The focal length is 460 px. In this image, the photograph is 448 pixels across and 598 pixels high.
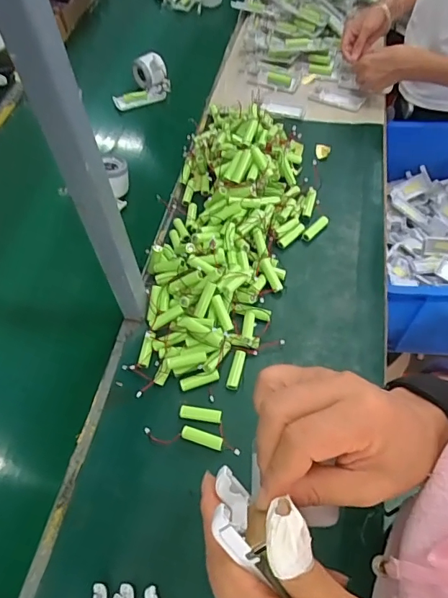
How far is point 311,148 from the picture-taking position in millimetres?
811

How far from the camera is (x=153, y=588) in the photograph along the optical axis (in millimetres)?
447

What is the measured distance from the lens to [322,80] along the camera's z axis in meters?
0.939

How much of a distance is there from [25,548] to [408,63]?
97.0cm

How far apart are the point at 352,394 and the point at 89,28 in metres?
1.406

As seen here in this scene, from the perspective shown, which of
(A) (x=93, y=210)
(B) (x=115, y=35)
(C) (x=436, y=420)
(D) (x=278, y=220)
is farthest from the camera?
(B) (x=115, y=35)

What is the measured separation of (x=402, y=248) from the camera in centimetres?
89.8

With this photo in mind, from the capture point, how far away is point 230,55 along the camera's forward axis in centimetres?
103.6

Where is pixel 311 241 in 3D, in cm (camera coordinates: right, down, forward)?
(13.3, -8.7, 69.3)

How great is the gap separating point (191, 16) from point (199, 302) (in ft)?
3.340

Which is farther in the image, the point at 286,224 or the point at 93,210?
the point at 286,224

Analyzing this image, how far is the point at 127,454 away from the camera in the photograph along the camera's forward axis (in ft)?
1.760

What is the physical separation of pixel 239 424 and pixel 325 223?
343 millimetres

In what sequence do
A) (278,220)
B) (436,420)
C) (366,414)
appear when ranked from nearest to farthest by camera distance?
(366,414) → (436,420) → (278,220)

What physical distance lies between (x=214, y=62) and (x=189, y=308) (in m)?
0.963

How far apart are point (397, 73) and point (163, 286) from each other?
54.8cm

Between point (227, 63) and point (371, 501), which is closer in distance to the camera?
point (371, 501)

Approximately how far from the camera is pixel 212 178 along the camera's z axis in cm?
73.4

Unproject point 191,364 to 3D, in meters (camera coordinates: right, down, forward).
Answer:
(-0.041, 0.081, 0.566)

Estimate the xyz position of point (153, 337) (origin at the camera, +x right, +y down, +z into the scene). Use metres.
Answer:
(-0.092, 0.050, 0.598)

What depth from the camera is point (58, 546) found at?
0.486 m

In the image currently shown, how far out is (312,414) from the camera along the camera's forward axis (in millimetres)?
238

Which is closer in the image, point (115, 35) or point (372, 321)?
point (372, 321)
